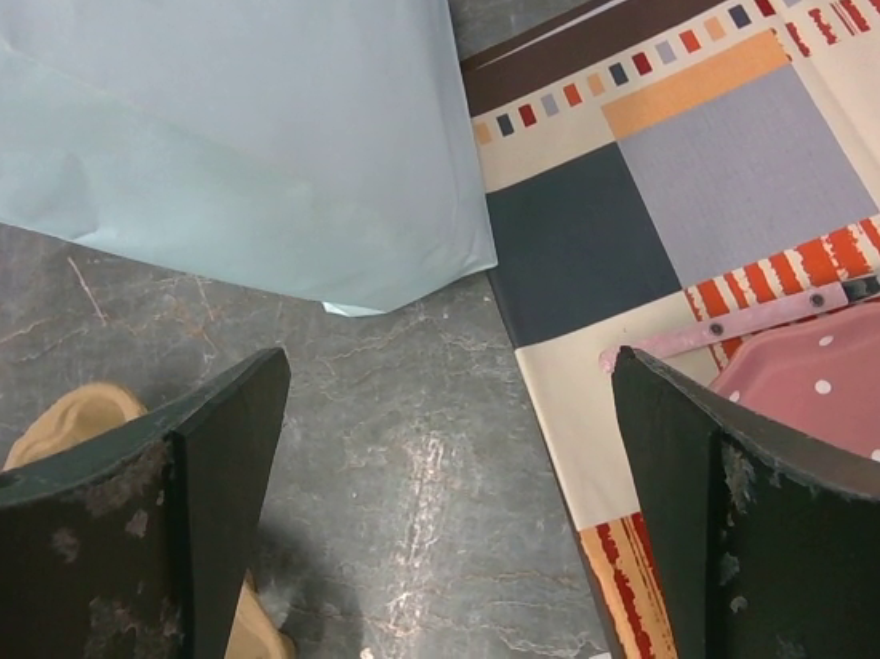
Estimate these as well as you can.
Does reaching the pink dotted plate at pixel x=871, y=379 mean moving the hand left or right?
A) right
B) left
A

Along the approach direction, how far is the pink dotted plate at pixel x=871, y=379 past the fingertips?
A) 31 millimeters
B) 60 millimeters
B

